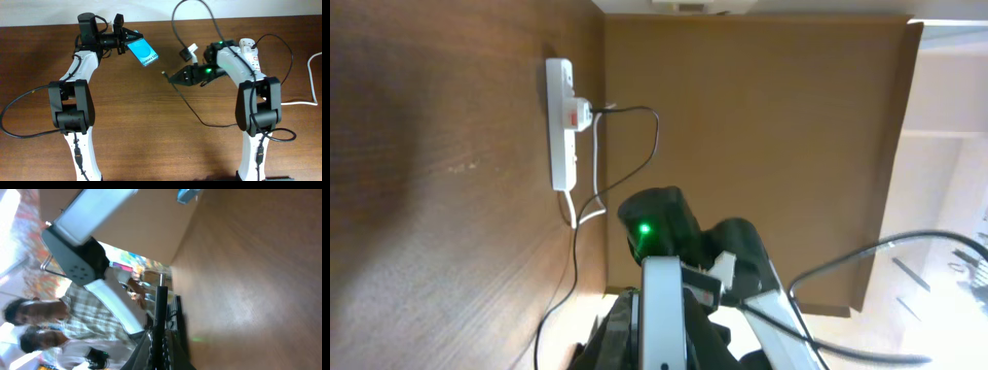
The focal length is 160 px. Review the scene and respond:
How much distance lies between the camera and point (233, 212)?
0.444 metres

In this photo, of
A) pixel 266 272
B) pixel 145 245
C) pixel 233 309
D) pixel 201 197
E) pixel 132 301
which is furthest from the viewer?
pixel 145 245

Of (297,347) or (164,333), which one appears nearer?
(164,333)

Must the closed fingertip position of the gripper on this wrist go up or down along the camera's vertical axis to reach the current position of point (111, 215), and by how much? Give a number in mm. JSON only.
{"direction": "up", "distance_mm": 148}

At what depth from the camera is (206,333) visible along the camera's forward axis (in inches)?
16.02

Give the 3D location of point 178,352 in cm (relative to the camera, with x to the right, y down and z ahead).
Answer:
(0.8, 3.0, 6.7)

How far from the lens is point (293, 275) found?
23.2cm

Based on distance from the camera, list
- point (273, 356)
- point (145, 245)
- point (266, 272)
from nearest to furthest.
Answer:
1. point (273, 356)
2. point (266, 272)
3. point (145, 245)

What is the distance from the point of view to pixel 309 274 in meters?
0.211

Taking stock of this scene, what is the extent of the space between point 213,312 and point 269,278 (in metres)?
0.164

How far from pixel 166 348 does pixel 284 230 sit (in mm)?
303

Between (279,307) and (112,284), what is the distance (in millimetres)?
328

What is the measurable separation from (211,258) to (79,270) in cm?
36.1

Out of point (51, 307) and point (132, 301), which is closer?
point (132, 301)

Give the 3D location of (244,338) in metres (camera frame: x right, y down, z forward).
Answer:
(0.149, 0.104, 0.284)

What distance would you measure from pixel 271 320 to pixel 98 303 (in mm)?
879

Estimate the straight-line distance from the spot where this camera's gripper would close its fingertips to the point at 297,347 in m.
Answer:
0.207

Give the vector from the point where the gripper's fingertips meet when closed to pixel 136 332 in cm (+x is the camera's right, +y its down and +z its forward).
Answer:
(-6.5, 11.9, 37.0)

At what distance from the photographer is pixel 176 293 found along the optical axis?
0.741 meters

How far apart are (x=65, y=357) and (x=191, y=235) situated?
1.195m

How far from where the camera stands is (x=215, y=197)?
1.988 ft

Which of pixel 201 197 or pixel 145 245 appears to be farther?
pixel 145 245

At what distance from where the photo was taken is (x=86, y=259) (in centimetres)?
33.5

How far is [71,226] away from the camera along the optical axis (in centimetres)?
29.5

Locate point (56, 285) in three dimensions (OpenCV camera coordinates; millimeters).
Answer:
(-2175, 132, 3444)

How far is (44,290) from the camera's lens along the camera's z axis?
349.3 cm

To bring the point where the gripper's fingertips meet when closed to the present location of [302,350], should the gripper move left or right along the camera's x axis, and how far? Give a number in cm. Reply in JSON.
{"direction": "right", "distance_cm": 17.2}
